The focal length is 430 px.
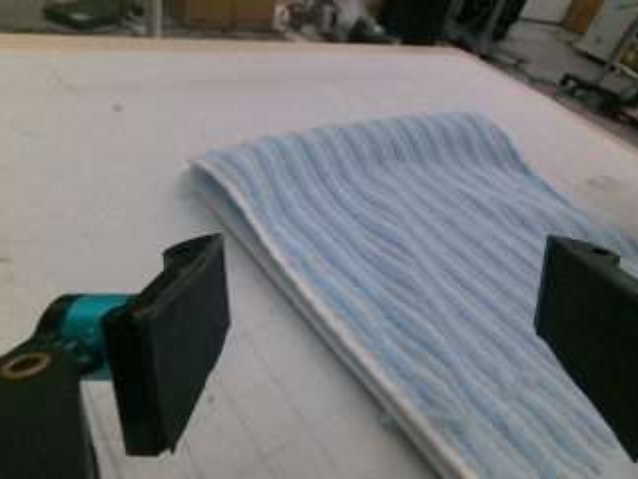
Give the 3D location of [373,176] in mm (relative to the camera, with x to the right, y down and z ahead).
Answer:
(38, -44, 299)

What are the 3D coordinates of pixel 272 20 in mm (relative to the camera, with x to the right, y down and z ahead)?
(-255, -1206, 2398)

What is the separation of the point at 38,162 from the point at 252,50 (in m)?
0.260

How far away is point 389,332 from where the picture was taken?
0.637 ft

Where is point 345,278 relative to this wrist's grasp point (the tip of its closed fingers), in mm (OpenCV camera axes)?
(-1, 12, 108)

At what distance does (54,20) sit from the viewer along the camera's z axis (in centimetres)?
187.3

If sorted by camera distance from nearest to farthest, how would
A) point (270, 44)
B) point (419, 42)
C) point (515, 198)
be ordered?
point (515, 198) < point (270, 44) < point (419, 42)

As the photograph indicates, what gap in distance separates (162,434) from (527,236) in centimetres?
27.4

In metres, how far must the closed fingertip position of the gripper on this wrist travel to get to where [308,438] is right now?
0.080

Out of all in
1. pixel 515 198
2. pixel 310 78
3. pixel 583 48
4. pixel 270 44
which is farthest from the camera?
pixel 583 48

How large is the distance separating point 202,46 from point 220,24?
2086 mm

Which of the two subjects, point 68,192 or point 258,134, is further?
point 258,134

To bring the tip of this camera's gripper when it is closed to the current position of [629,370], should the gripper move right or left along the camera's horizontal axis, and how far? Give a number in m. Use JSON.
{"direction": "right", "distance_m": 0.036}

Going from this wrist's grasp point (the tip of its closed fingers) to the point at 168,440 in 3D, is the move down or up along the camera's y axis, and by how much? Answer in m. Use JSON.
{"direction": "down", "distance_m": 0.025}

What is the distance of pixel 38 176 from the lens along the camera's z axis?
226 millimetres

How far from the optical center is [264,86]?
0.373 m

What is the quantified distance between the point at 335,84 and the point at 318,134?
15.8 centimetres

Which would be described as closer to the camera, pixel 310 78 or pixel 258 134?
pixel 258 134

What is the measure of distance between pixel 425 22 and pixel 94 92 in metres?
1.370

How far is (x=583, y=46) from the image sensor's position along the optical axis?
375.9 cm

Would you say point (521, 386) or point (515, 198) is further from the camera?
point (515, 198)

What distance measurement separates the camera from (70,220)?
209mm

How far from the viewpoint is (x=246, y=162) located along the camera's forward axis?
242 mm

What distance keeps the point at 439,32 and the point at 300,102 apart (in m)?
1.298

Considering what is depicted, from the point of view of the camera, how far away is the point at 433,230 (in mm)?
270

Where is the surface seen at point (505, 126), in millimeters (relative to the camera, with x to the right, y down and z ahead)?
(198, -120, 449)

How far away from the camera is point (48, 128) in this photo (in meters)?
0.258
